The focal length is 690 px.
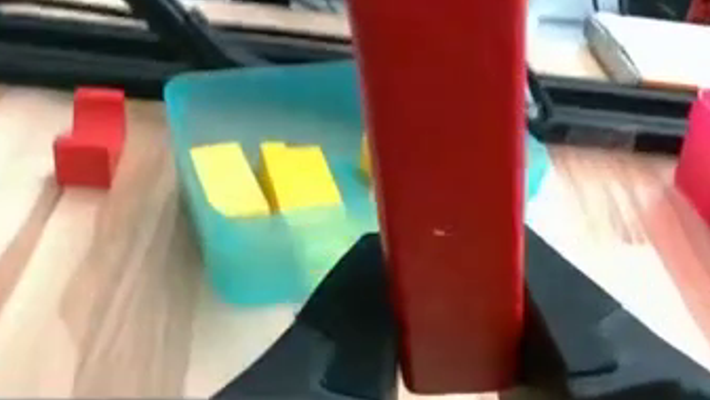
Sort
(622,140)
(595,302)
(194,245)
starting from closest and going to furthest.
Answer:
(595,302) → (194,245) → (622,140)

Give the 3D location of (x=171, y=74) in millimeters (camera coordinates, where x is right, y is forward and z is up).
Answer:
(-129, 475, 88)

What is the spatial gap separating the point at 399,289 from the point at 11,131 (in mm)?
419

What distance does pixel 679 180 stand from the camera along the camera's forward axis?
48.3cm

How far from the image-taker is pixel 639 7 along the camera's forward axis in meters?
2.865

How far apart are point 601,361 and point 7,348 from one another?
0.301 meters

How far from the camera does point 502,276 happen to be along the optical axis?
0.075 metres

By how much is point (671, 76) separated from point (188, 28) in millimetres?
390

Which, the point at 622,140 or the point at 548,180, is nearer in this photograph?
the point at 548,180

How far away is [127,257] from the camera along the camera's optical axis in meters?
0.359

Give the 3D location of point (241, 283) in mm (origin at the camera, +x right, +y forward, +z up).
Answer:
(-55, 335, -40)

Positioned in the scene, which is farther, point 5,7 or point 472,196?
point 5,7

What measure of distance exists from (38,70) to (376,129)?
46.2cm

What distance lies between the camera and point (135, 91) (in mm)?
476

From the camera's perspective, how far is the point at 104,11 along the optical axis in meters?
0.532

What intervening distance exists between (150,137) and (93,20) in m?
0.125

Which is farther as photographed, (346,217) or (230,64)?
(230,64)

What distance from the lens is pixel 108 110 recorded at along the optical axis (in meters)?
0.413

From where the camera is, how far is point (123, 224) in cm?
37.8

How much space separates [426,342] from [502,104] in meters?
0.031

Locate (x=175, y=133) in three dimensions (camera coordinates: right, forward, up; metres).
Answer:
(-0.095, 0.362, 0.036)

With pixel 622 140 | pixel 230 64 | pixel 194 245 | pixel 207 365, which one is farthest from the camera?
pixel 622 140

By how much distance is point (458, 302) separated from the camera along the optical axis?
7.7 cm
